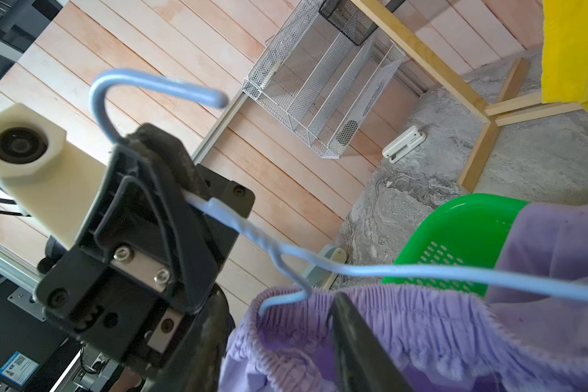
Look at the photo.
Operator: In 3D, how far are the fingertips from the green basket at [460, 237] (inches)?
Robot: The gap between the jaw tips and the green basket at [460, 237] is about 12.7 in.
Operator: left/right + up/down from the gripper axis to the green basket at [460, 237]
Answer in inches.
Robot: Aligning the claw with the green basket at [460, 237] in gripper coordinates takes 8.8 in to the right and 5.4 in down.
